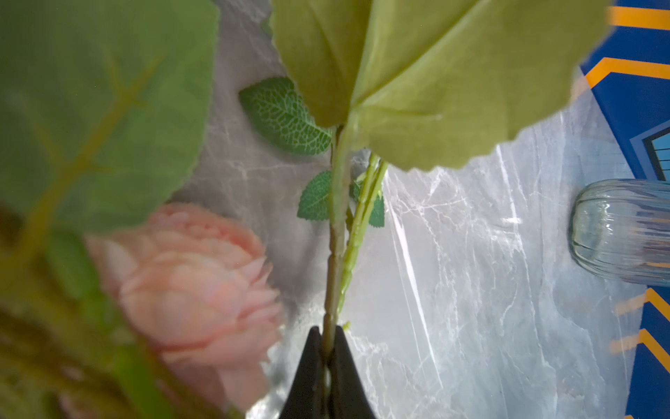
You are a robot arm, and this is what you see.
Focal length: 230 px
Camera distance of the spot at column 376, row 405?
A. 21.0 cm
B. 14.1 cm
B. 14.1 cm
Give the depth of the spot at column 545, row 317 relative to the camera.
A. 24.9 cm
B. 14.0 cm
A. 24.9 cm
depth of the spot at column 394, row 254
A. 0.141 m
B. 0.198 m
A. 0.141 m
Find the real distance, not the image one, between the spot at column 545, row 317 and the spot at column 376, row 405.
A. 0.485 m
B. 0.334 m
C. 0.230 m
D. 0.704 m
C. 0.230 m
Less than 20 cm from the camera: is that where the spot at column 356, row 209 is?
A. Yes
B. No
A. Yes
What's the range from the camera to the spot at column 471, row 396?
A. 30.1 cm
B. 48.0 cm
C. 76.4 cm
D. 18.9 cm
D. 18.9 cm
